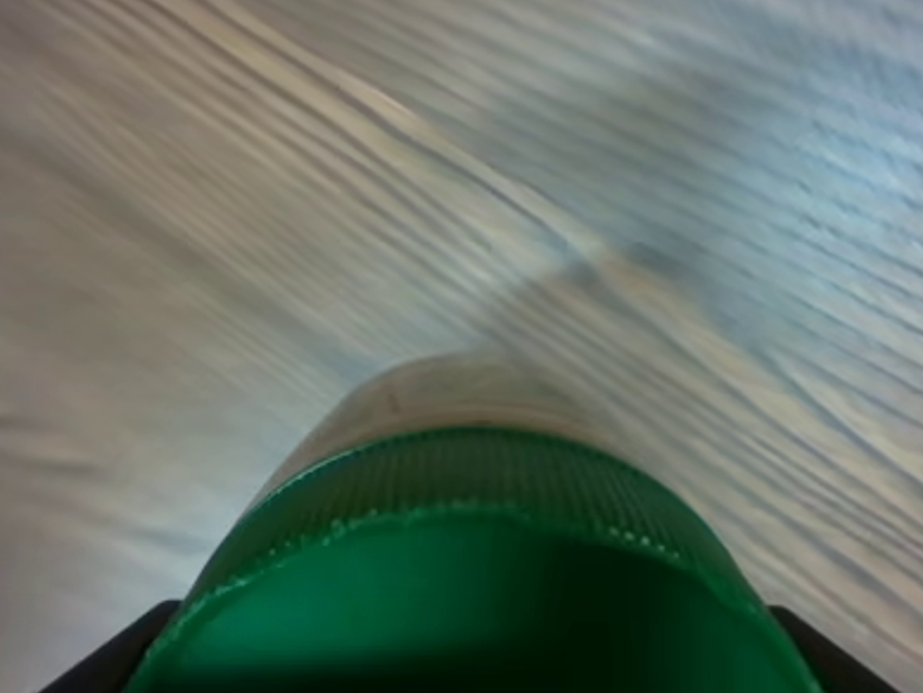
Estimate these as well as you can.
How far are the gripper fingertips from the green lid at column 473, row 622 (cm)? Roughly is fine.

3 centimetres

